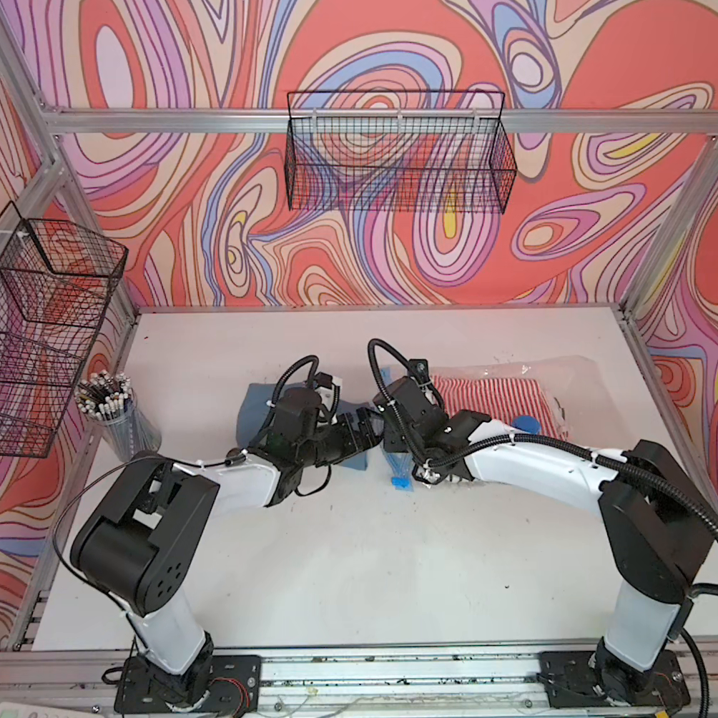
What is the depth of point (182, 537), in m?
0.48
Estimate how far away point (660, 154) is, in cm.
98.3
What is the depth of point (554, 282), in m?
1.22
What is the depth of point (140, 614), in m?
0.49
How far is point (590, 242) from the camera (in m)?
1.13
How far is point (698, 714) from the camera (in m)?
0.71
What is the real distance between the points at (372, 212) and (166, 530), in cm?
79.1
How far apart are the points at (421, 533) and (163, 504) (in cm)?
49.6
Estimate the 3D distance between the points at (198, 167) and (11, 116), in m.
0.30
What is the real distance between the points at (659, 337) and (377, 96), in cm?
79.8
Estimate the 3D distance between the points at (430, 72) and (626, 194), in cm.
47.2
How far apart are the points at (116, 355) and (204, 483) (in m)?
0.81
